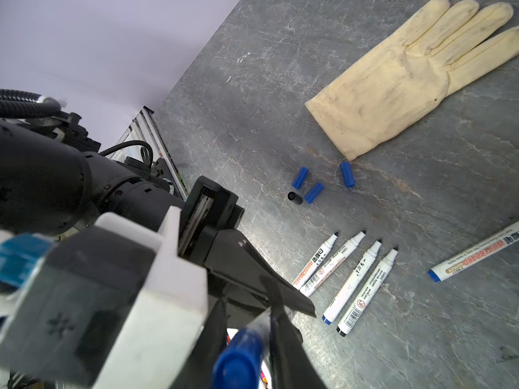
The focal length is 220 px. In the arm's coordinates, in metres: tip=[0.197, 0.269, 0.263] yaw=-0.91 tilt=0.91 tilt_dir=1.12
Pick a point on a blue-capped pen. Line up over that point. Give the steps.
Blue-capped pen: pixel (237, 360)
Going straight down, the gripper lands at: (244, 311)
Offset right in the image: about 0.015 m (measured in the arm's xy plane; from this camera angle, the point appears left of the landing spot)
Offset up in the image: about -0.005 m
Image right, in the arm's axes = (cos(yaw), sin(yaw)) = (cos(-0.91), sin(-0.91)) = (0.614, -0.790)
Image up, in the arm's axes = (-sin(yaw), cos(yaw)) = (0.790, 0.614)
Move = offset right * image right + offset up * image up = 0.015 * (0.614, -0.790) + (-0.005) * (0.790, 0.614) = (0.005, -0.015) m
Goal = tip + move = (0.197, 0.269) + (0.005, -0.015) = (0.202, 0.254) m
Distance to move = sqrt(0.005^2 + (-0.015)^2) = 0.016 m
Lined up already (within 0.02 m)? 0.016 < 0.02, so yes
